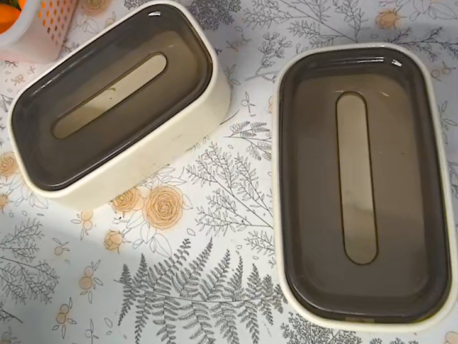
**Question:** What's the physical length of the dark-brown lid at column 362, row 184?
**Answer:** 187mm.

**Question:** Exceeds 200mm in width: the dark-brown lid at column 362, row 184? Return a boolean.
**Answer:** False

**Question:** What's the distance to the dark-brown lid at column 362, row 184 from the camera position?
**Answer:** 304mm.

